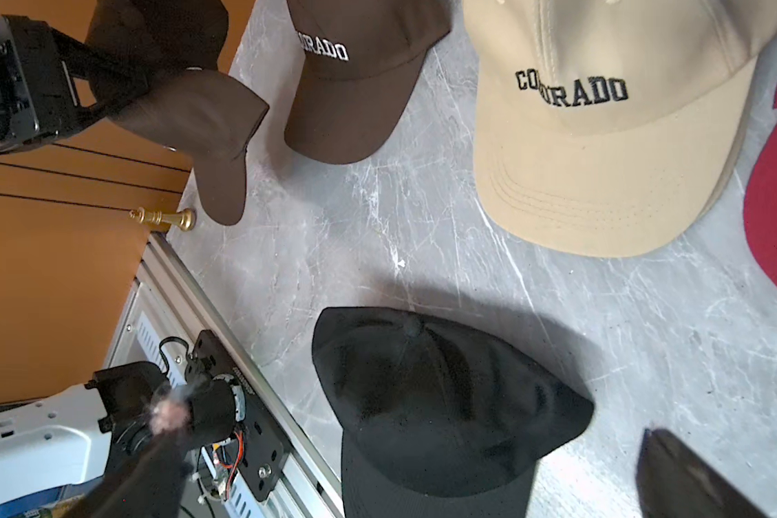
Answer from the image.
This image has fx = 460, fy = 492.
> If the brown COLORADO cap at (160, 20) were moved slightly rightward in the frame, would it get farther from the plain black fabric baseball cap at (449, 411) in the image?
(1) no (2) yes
(1)
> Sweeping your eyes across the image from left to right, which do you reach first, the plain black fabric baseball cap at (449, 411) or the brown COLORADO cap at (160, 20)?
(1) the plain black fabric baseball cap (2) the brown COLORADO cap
(2)
